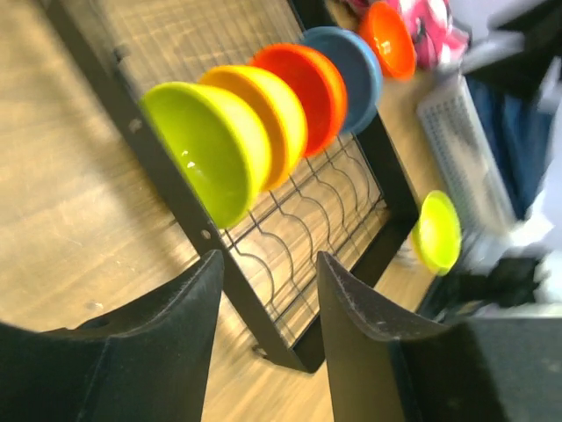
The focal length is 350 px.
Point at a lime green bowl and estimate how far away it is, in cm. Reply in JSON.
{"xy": [212, 132], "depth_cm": 24.6}
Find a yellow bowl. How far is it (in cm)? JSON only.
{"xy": [274, 101], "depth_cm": 26.1}
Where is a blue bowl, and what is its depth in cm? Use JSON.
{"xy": [342, 46], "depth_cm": 34.8}
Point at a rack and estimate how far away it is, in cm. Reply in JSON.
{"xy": [129, 46], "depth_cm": 31.7}
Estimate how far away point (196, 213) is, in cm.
26.7
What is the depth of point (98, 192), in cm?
28.2
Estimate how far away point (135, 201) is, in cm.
29.9
